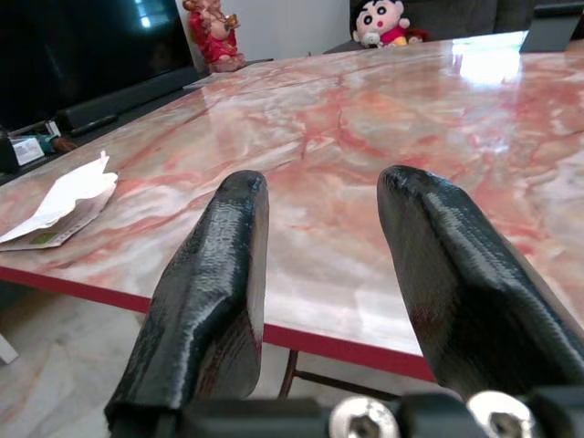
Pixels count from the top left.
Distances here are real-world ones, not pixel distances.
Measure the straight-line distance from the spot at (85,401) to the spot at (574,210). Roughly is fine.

Approx. 1.25 m.

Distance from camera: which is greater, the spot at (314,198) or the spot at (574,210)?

The spot at (314,198).

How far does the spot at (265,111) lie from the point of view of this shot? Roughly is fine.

Approx. 0.60 m.

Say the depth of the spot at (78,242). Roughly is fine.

Approx. 0.33 m.

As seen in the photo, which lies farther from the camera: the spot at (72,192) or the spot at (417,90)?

The spot at (417,90).

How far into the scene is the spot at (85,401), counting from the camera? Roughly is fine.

Approx. 1.06 m.

